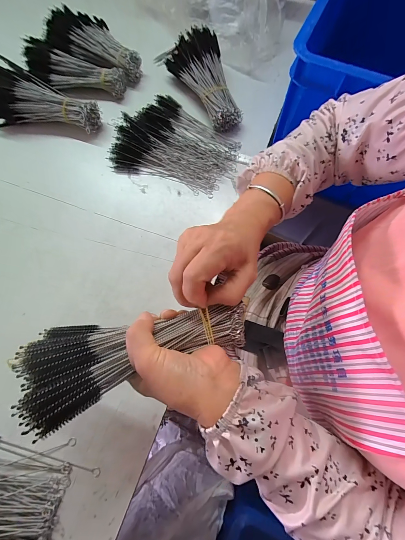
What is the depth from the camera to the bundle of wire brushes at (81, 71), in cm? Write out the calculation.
Opposite edges: (23, 54), (125, 92)
True size parallel to the image plane ≈ 22.3 cm
Size in pixels = √((125 − 23)² + (92 − 54)²) = 109 px
Focal length ≈ 250 px
Distance = focal length × true size ÷ size in pixels = 250 × 22.3 ÷ 109 = 51.1 cm
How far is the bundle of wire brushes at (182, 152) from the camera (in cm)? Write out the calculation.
Opposite edges: (115, 126), (237, 158)
True size parallel to the image plane ≈ 23.7 cm
Size in pixels = √((237 − 115)² + (158 − 126)²) = 126 px
Distance = focal length × true size ÷ size in pixels = 250 × 23.7 ÷ 126 = 47.0 cm
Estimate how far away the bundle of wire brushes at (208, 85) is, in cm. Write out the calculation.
Opposite edges: (191, 26), (225, 132)
True size parallel to the image plane ≈ 21.7 cm
Size in pixels = √((225 − 191)² + (132 − 26)²) = 111 px
Distance = focal length × true size ÷ size in pixels = 250 × 21.7 ÷ 111 = 48.9 cm
